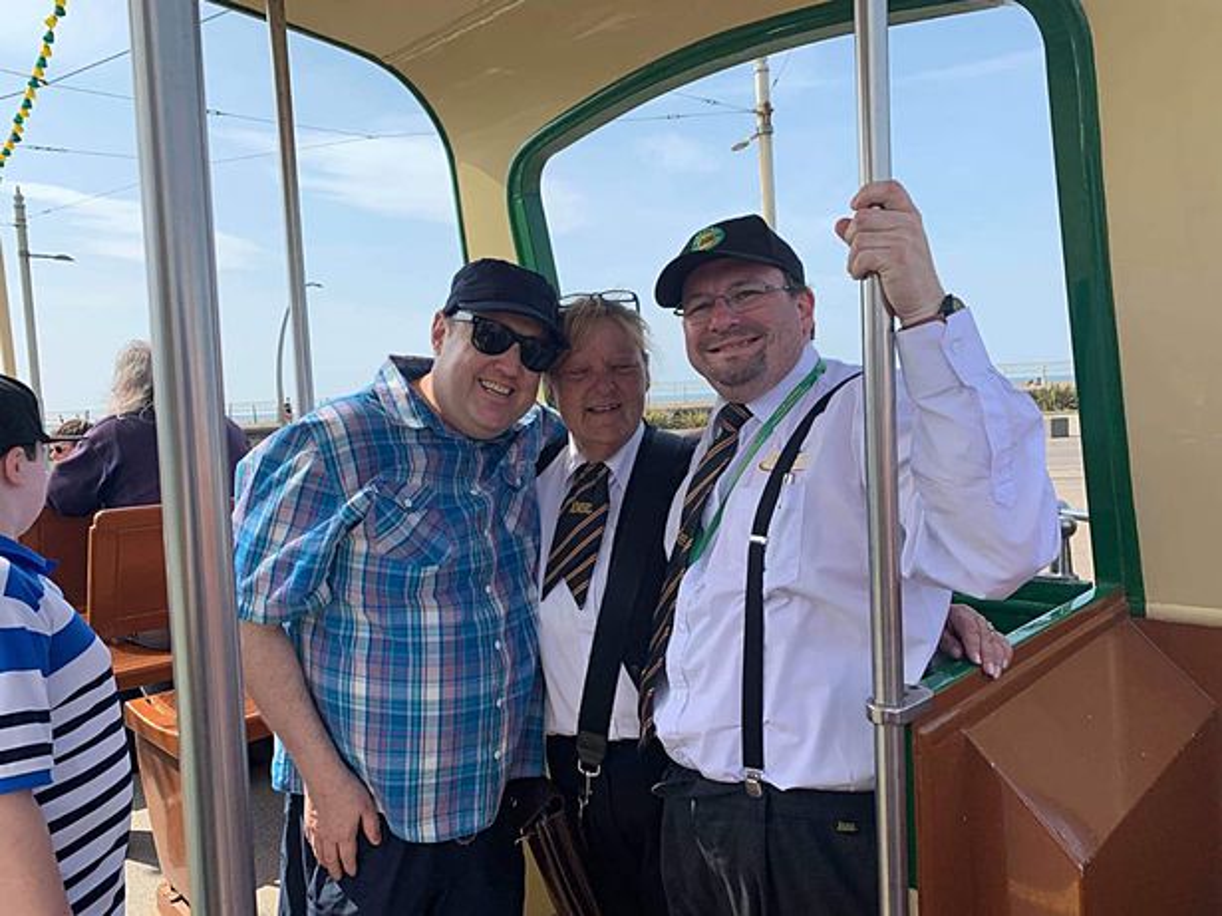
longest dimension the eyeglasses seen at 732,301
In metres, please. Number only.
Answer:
0.15
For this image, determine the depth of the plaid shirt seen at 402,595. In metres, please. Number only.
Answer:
1.78
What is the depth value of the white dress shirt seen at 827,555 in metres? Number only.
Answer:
1.68
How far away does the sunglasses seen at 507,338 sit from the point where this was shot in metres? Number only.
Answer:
1.88
